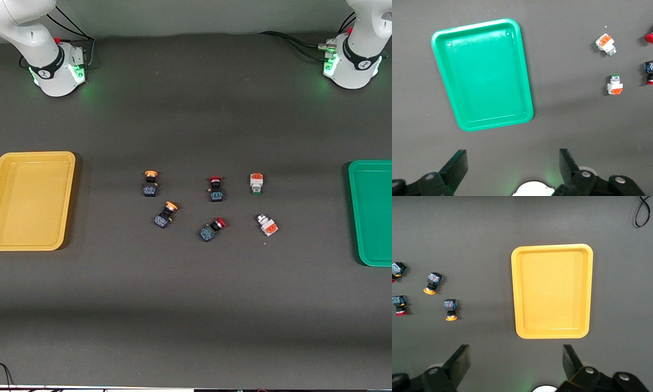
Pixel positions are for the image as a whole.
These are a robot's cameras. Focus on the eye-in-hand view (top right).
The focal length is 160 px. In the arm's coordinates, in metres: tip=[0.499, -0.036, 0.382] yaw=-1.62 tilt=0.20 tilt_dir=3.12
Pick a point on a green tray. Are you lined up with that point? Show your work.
Green tray: at (482, 73)
Where the gripper would land: (520, 85)
Offset right in the picture ≈ -0.122 m
Offset up in the picture ≈ 0.042 m
Picture right, in the arm's axes = (cos(yaw), sin(yaw)) = (cos(-1.62), sin(-1.62)) = (-0.049, -0.999)
Picture up, in the arm's axes = (-sin(yaw), cos(yaw)) = (0.999, -0.049)
Move = offset right × picture right + offset up × picture up = -0.122 × (-0.049, -0.999) + 0.042 × (0.999, -0.049) = (0.048, 0.120) m
Target = tip + move = (0.499, -0.036) + (0.048, 0.120) = (0.547, 0.084) m
Length of the move = √(0.048² + 0.120²) = 0.129 m
Lined up (within 0.02 m)? 0.129 ≥ 0.02, so no
